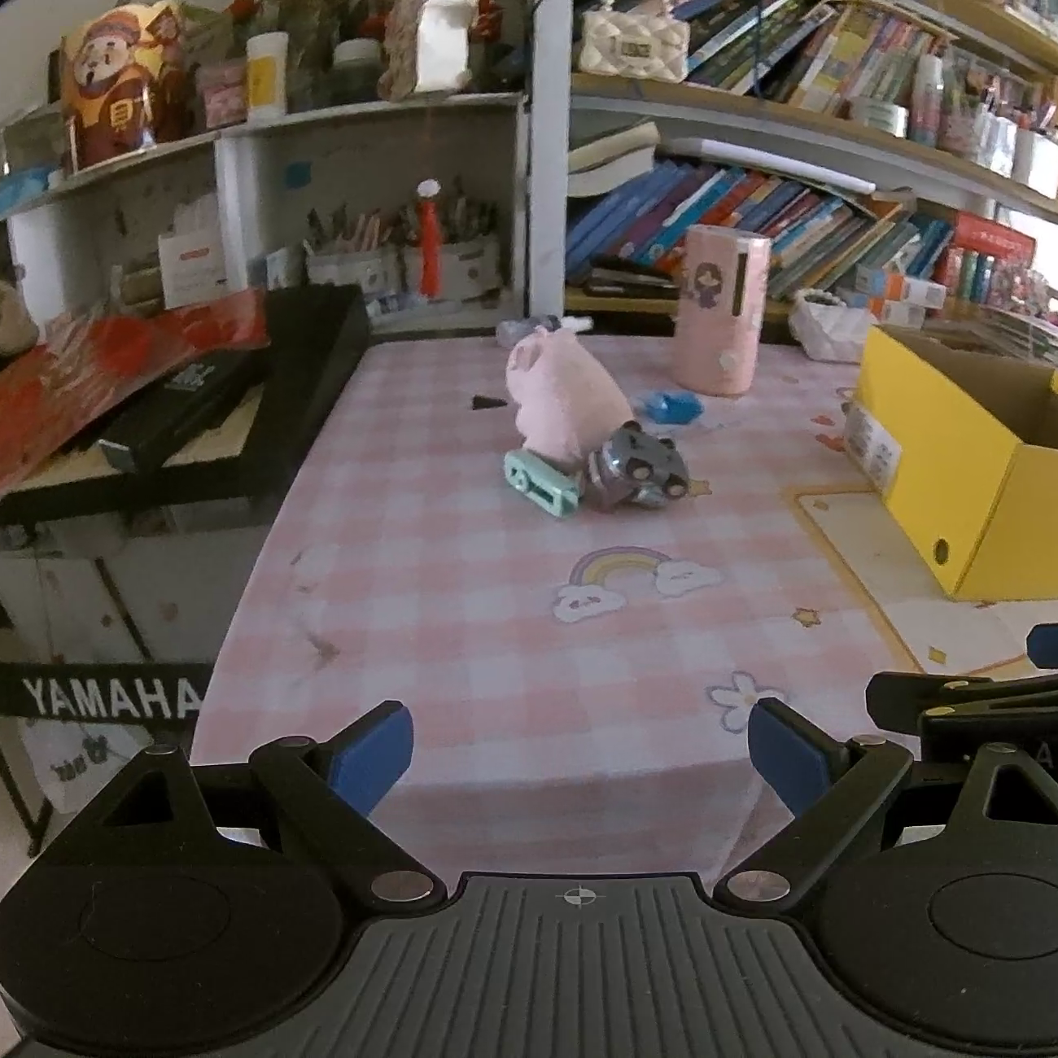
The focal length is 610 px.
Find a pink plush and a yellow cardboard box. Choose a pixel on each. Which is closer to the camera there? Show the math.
Pink plush: at (573, 405), depth ≈ 39.2 cm
Yellow cardboard box: at (1020, 487), depth ≈ 28.6 cm
Comparison: 28.6 < 39.2
Closer: yellow cardboard box
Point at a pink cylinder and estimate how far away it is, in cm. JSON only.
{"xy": [723, 288], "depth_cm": 50.6}
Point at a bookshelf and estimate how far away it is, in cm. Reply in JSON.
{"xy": [718, 115], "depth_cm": 63.5}
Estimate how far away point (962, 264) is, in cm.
77.8
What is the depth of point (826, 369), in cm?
67.6
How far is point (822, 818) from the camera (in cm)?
7.3
